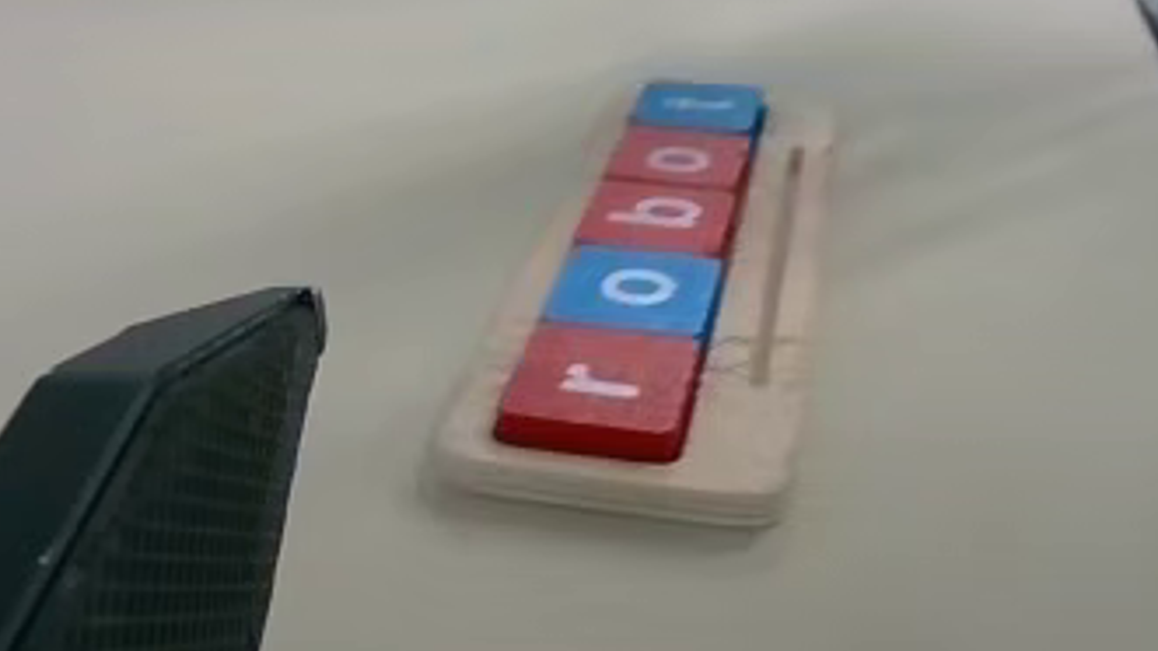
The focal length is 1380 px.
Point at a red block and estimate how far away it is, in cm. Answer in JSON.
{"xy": [589, 393], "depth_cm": 22.2}
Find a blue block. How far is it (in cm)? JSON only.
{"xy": [617, 288], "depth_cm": 25.1}
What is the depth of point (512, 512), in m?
0.213
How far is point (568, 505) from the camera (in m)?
0.214
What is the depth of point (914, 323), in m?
0.267
